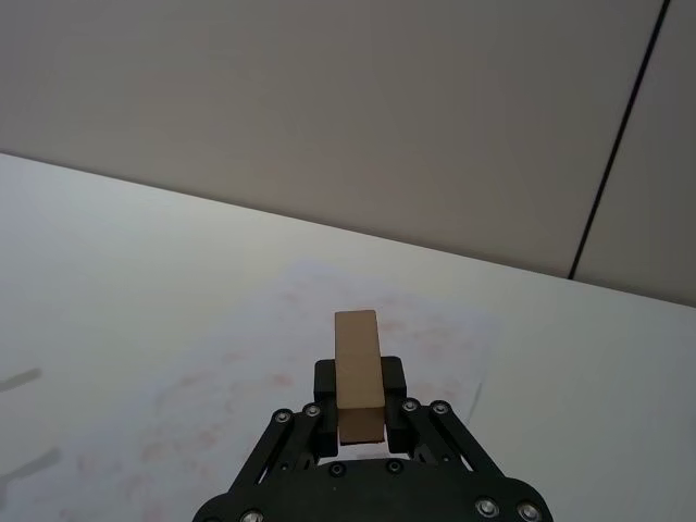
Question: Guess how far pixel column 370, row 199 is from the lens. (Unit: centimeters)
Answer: 46.6 cm

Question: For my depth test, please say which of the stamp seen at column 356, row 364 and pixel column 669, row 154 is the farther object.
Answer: pixel column 669, row 154

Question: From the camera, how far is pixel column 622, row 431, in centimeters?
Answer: 28.0 cm

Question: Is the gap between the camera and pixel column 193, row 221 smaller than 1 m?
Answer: yes

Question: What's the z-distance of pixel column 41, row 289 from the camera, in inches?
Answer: 15.4 in

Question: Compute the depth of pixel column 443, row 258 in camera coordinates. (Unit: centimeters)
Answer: 44.5 cm

